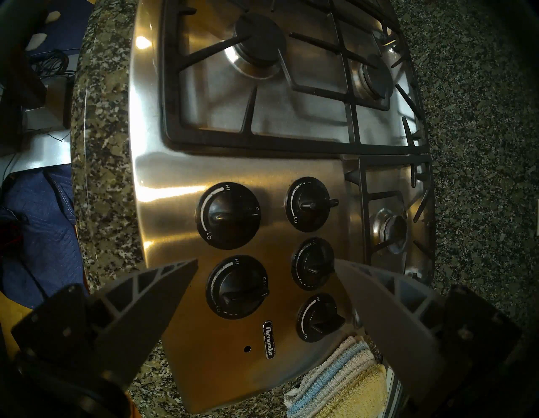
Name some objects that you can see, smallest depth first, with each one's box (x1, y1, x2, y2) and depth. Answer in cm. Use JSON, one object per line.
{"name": "stainless steel gas cooktop", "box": [129, 0, 435, 413], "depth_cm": 20.8}
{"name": "striped cloth towel", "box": [284, 337, 387, 418], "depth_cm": 21.6}
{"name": "blue fabric", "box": [287, 341, 368, 417], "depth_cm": 24.4}

